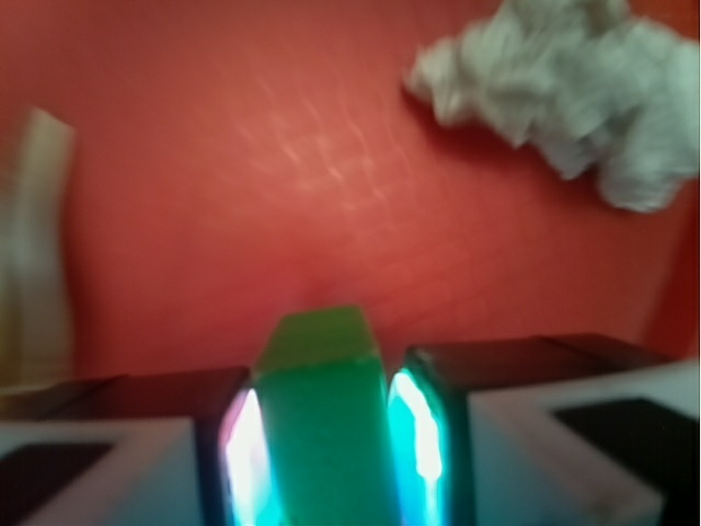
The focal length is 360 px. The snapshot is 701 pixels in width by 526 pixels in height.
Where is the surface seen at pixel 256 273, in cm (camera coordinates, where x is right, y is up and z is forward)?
(-2.1, -0.1, 9.9)

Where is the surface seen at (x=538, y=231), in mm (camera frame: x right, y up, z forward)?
(61, 11, 104)

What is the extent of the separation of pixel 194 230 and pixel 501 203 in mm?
86

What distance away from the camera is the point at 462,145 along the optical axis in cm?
10.1

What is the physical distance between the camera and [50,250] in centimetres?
9.6

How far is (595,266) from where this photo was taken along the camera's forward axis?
107mm

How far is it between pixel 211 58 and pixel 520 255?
102 mm

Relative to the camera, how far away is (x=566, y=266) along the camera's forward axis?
0.348 ft

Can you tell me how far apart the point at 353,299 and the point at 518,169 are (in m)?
0.061

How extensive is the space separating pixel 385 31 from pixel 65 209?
0.100m

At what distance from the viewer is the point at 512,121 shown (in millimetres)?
94

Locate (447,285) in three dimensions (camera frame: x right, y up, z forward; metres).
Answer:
(0.033, -0.005, 0.104)

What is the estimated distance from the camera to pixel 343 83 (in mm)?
96

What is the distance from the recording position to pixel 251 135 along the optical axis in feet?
0.314

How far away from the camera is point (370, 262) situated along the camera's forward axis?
102mm

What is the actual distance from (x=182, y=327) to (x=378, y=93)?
84 mm

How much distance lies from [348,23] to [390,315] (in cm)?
8.1

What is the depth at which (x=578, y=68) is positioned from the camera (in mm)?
89
